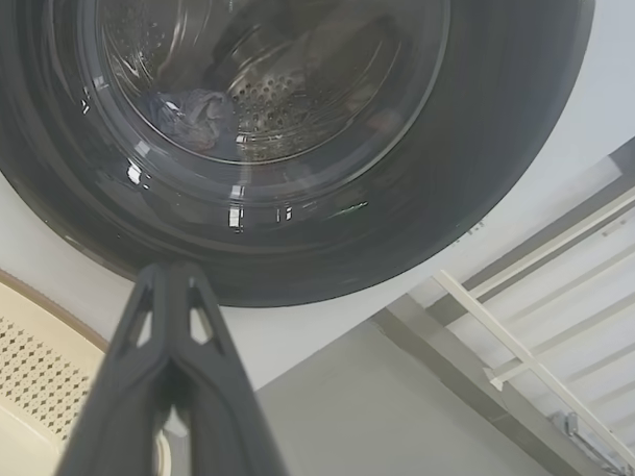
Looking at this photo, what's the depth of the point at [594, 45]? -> about 43 centimeters
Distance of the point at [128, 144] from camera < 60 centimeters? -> yep
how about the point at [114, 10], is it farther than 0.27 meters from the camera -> yep
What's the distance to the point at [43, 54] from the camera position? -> about 34 centimeters
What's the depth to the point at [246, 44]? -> about 40 centimeters
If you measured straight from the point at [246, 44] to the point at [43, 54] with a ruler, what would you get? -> about 16 centimeters
